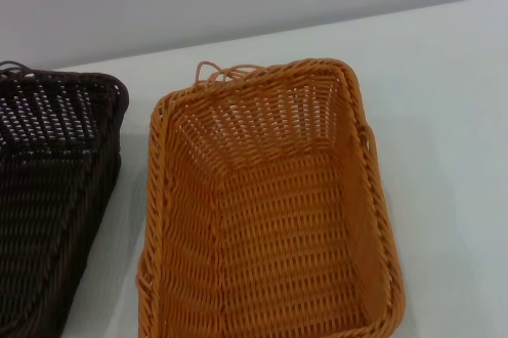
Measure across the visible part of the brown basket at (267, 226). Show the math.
Physical size ≈ 19.0 cm
Opposite edges: (147, 223), (387, 216)
Size in pixels = √((387 - 147)² + (223 - 216)²) = 240 px
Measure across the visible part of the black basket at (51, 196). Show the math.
Physical size ≈ 25.3 cm
Opposite edges: (64, 72), (64, 328)
Size in pixels = 328 - 72 = 256 px
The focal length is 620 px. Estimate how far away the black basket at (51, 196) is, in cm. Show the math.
Depth = focal length × physical size / size in pixels = 620 × 25.3 / 256 = 61.3 cm
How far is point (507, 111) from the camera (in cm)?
60.5
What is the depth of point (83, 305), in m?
0.567
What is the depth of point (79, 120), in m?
0.642
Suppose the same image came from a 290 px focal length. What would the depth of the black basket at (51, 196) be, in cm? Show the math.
Depth = focal length × physical size / size in pixels = 290 × 25.3 / 256 = 28.7 cm
